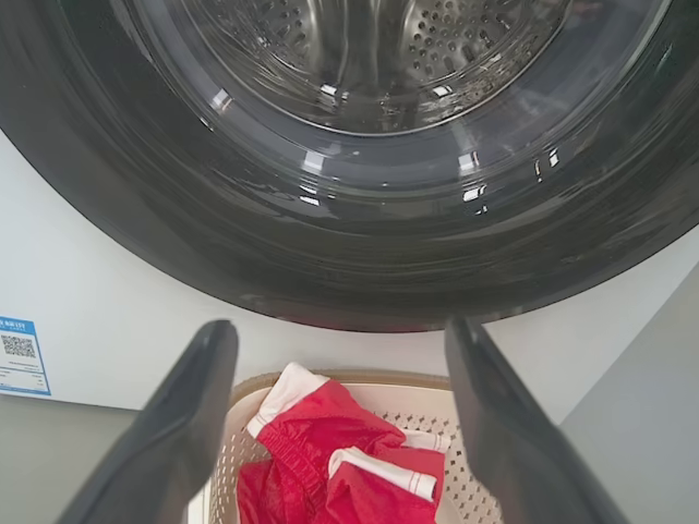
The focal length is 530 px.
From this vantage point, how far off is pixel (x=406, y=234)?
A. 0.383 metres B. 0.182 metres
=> A
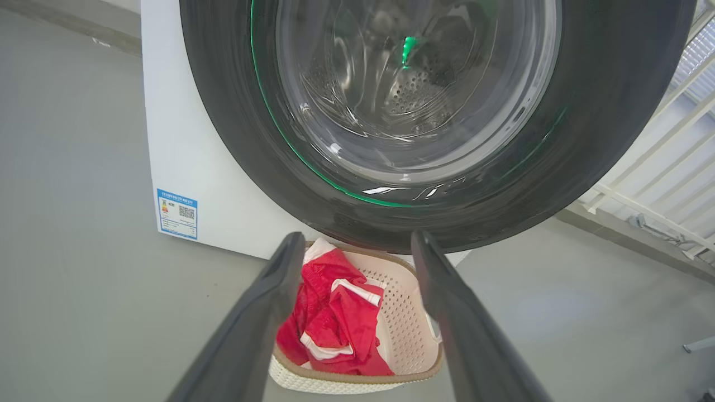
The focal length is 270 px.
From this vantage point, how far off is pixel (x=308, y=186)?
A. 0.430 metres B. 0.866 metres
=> A
